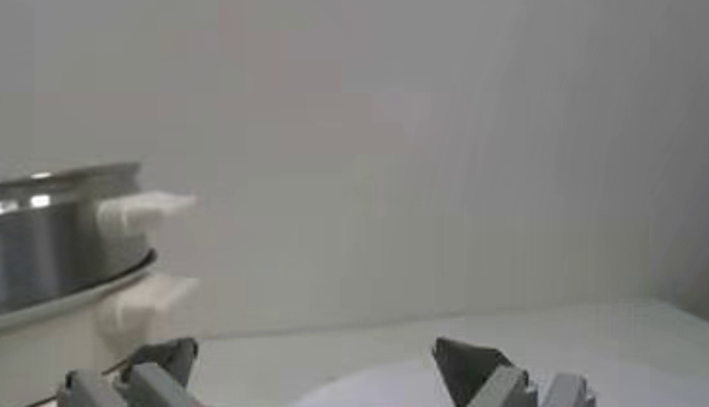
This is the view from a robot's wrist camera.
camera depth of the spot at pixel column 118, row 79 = 70.3 cm
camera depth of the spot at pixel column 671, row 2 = 71.4 cm
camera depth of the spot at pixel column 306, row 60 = 70.8 cm
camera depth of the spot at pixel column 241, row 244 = 73.2 cm
